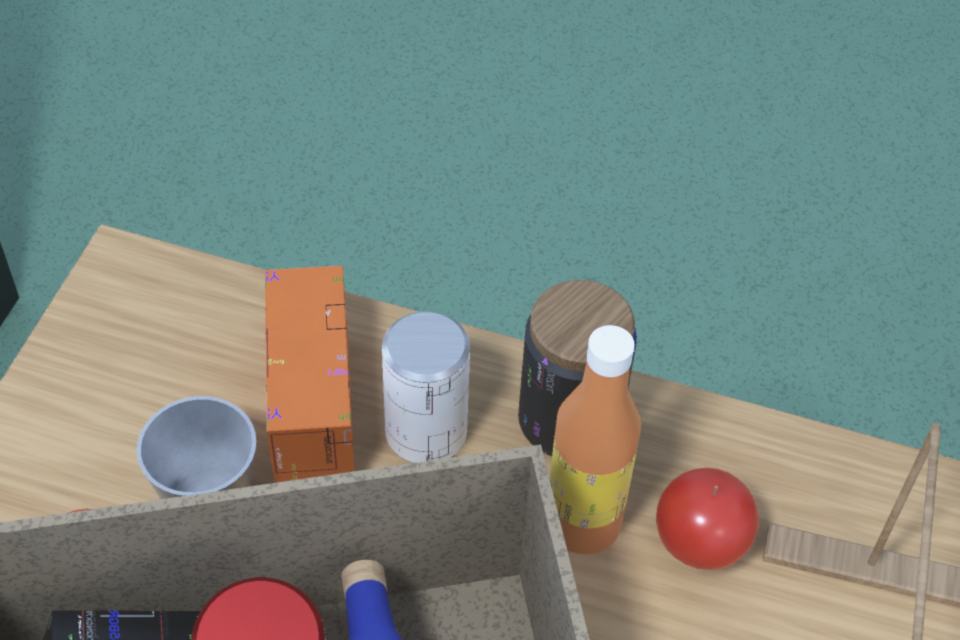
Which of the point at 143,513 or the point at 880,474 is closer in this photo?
the point at 143,513

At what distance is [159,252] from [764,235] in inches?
52.74

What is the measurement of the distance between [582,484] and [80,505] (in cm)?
39.6

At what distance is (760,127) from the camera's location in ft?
8.56

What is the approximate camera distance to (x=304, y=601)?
98.2 cm

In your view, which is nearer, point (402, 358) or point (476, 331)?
point (402, 358)

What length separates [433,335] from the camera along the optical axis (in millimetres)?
1147

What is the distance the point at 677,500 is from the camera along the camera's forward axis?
1134 millimetres

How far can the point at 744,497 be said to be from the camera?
1.14m

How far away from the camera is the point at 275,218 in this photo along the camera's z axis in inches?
96.63

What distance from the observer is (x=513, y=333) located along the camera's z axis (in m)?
2.33

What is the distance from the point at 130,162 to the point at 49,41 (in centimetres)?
34.0

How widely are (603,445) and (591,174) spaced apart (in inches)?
59.50

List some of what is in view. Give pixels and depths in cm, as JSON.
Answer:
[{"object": "bottle", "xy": [596, 446], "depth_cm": 106.1}, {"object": "box", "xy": [307, 373], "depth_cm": 116.3}]

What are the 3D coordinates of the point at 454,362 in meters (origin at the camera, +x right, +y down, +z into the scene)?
(-0.019, 0.031, 1.133)

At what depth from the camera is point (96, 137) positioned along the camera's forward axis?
255.3 centimetres

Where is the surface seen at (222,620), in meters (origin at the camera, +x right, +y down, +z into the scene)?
(-0.164, 0.191, 0.974)

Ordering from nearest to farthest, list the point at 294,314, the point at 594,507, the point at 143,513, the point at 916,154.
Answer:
1. the point at 143,513
2. the point at 594,507
3. the point at 294,314
4. the point at 916,154
